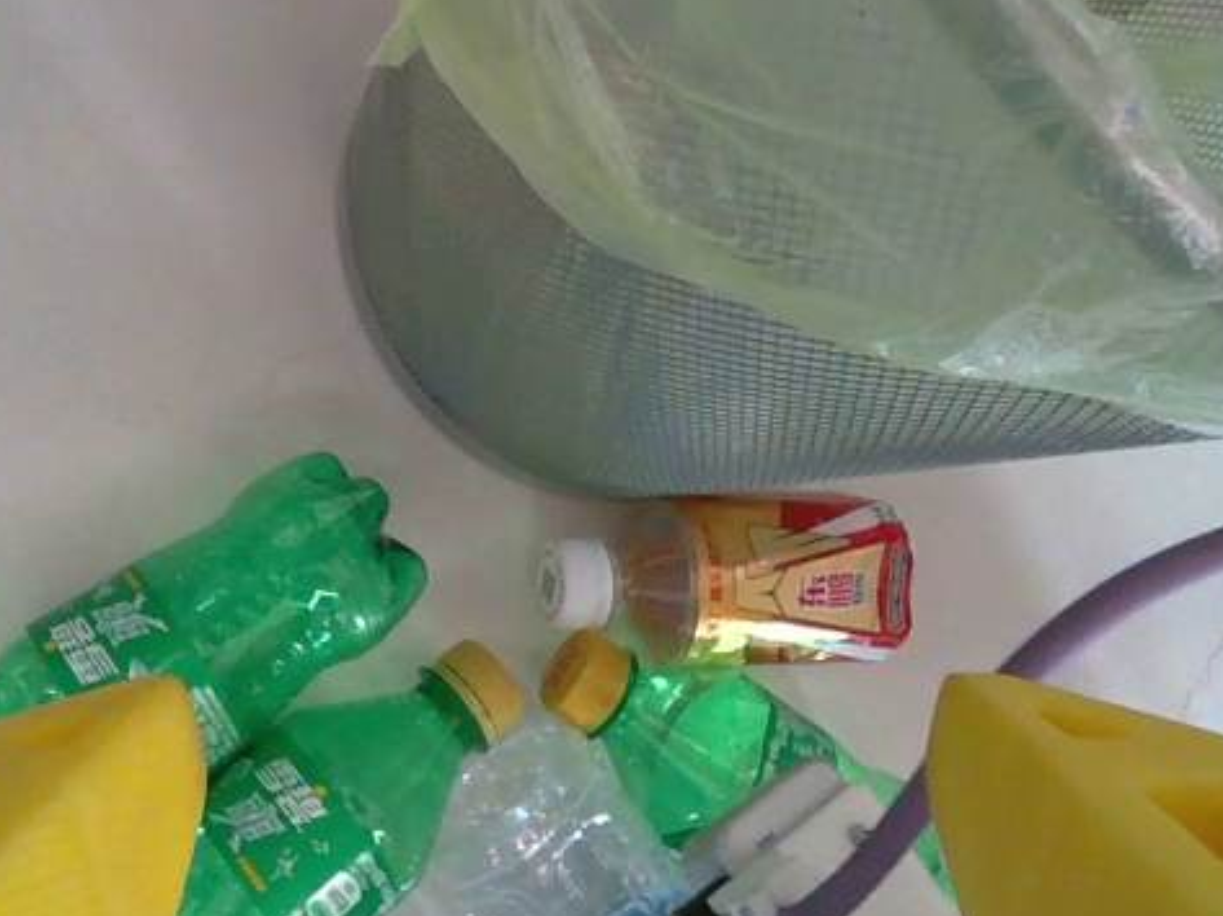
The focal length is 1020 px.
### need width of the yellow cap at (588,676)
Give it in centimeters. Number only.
2.6

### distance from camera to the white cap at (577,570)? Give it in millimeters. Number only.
333

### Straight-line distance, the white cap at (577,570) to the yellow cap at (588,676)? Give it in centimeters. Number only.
3.3

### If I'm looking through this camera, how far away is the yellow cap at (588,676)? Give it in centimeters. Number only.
32.4

